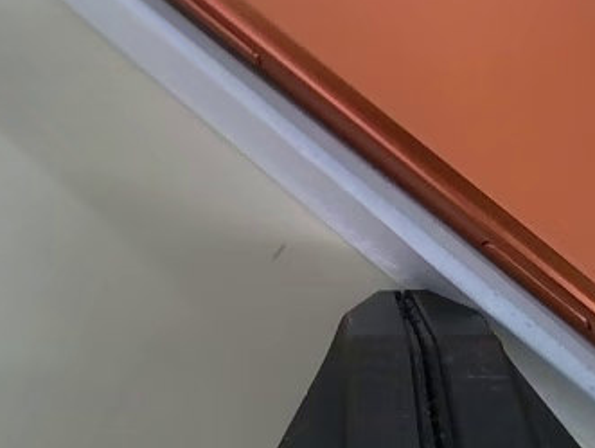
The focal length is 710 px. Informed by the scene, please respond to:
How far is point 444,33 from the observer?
3.68 inches

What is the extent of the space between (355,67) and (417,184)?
17 mm

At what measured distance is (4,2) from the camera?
0.108 m

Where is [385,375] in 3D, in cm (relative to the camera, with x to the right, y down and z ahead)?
(0.9, 1.5, 6.9)

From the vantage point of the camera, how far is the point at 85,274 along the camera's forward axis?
0.322 ft

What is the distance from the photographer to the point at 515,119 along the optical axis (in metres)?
0.091

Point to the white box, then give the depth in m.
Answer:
(356,222), 0.094 m

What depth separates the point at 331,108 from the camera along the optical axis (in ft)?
0.297

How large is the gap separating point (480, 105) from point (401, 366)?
0.038m

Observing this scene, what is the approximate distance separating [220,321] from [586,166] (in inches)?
2.05

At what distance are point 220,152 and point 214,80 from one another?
13 mm

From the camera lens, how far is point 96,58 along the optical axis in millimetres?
107

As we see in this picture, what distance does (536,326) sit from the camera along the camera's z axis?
3.26 inches

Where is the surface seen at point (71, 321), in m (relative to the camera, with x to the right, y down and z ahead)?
(-0.030, 0.013, 0.097)

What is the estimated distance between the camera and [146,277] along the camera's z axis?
0.098 meters
